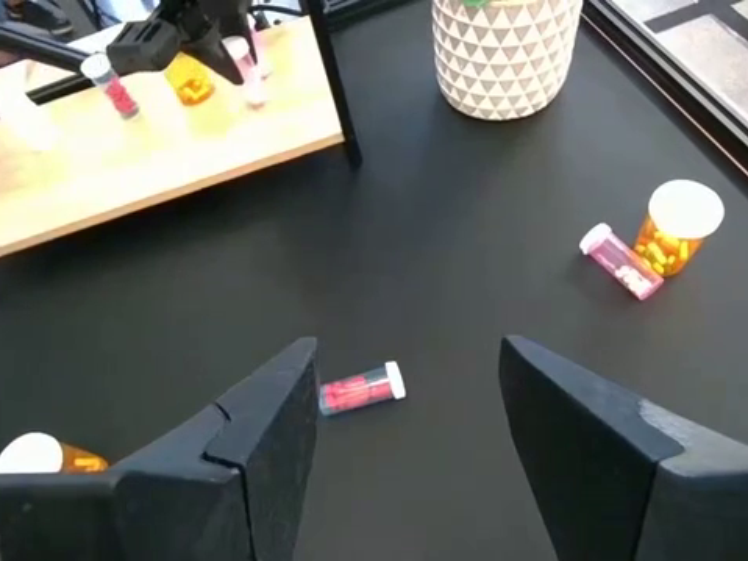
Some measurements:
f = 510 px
Q: Which side should I shove the white cap @ (x=686, y=205) from, right or left, so it slides out of the frame across the more distant side edge?
A: right
Q: In a left-to-right scan of the image, is the pink bottle @ (x=603, y=247) met before or after the midpoint?
A: after
Q: Moving the pink bottle @ (x=603, y=247) away from the photo's centre by pulling: which side is the puller on, left or right?
A: right
